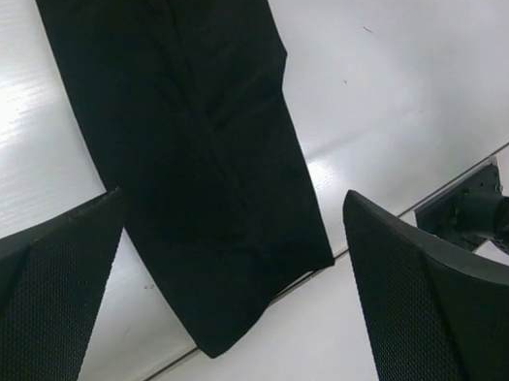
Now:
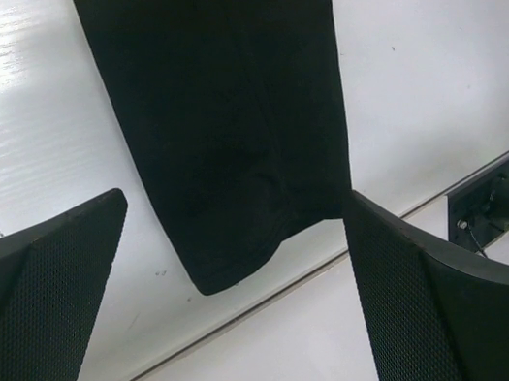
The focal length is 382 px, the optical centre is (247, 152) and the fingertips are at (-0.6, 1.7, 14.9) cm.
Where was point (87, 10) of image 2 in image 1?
[68, 65]
